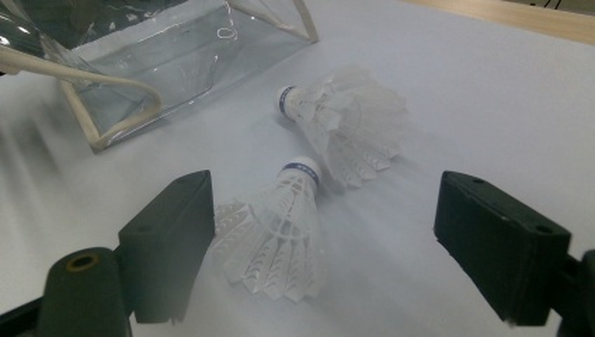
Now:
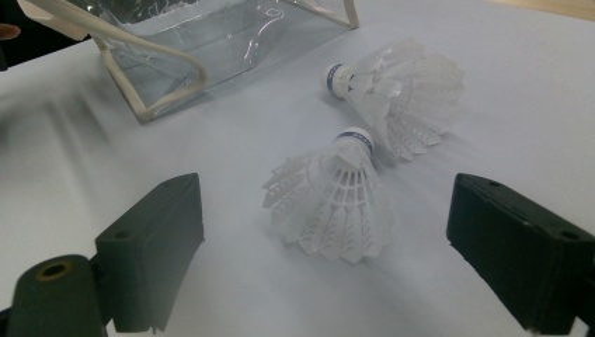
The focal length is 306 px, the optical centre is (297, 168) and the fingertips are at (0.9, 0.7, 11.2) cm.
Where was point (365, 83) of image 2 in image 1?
[309, 112]
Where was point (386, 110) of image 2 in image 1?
[327, 141]
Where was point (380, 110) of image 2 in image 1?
[323, 140]
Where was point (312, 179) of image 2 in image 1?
[257, 213]
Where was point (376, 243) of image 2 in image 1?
[316, 282]
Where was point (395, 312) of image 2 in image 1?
out of view
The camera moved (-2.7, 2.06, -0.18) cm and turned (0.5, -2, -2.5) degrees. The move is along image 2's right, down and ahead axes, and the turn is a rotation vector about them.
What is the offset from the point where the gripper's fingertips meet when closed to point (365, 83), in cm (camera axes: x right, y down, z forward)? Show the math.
Match in image 1: (309, 112)
Lens distortion: small
Corrected for the turn = (309, 112) rotated by (-0.5, 2, 2.5) degrees = (322, 115)
Disparity in x = 322 - 365 = -43 px
Pixels from centre = 322 - 297 = 25 px
Depth = (focal length * move right - pixels from centre * move ahead) / disparity = (306 * (-2.7) - 25 * (-0.18)) / (-43) = (-826.2 - (-4.5)) / (-43) = -821.7 / (-43) = 19.1 cm
Right of the camera = (x - centre x) * depth / focal length = (365 - 297) * 19.1 / 306 = 4.2 cm
Down from the camera = (y - centre y) * depth / focal length = (83 - 168) * 19.1 / 306 = -5.3 cm
From the fingertips = (right, down, depth) - fingertips = (4.2, -5.3, 19.1) - (0.9, 0.7, 11.2) = (3.3, -6.0, 7.9) cm
If I closed now, would that point be between the fingertips? no
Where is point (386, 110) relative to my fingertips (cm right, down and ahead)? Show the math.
Match in image 1: (327, 141)
Lens distortion: small
Corrected for the turn = (327, 141) rotated by (-0.5, 2, 2.5) degrees = (339, 145)
Disparity in x = 339 - 386 = -47 px
Pixels from centre = 339 - 297 = 42 px
Depth = (focal length * move right - pixels from centre * move ahead) / disparity = (306 * (-2.7) - 42 * (-0.18)) / (-47) = (-826.2 - (-7.56)) / (-47) = -818.64 / (-47) = 17.4 cm
Right of the camera = (x - centre x) * depth / focal length = (386 - 297) * 17.4 / 306 = 5.1 cm
Down from the camera = (y - centre y) * depth / focal length = (110 - 168) * 17.4 / 306 = -3.3 cm
From the fingertips = (right, down, depth) - fingertips = (5.1, -3.3, 17.4) - (0.9, 0.7, 11.2) = (4.2, -4.0, 6.2) cm
If I closed now, would that point be between the fingertips? no
